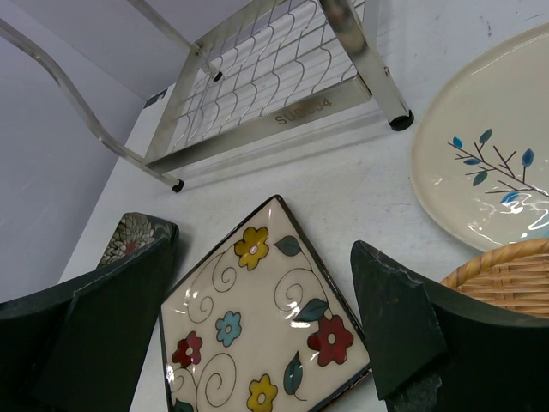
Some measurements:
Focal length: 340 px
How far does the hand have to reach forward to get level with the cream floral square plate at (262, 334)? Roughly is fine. ~3 centimetres
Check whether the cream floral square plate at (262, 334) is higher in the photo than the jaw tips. no
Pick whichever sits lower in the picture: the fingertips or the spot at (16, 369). the spot at (16, 369)
